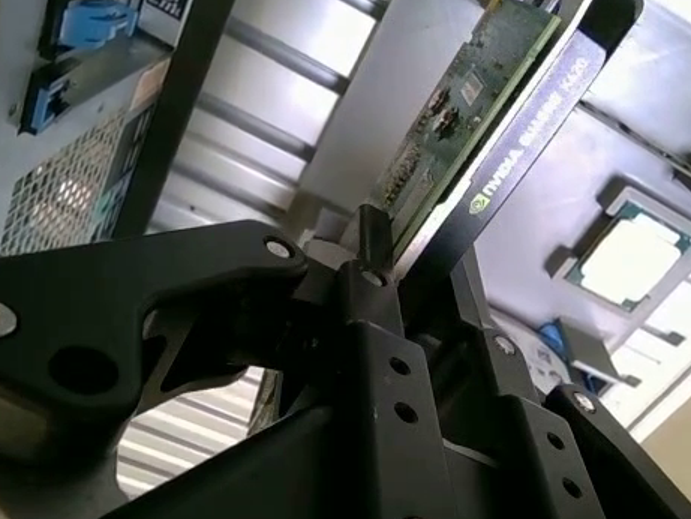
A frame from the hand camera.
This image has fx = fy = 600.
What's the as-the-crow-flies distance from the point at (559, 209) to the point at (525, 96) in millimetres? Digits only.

208

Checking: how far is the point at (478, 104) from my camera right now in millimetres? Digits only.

127

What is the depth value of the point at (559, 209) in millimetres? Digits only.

310

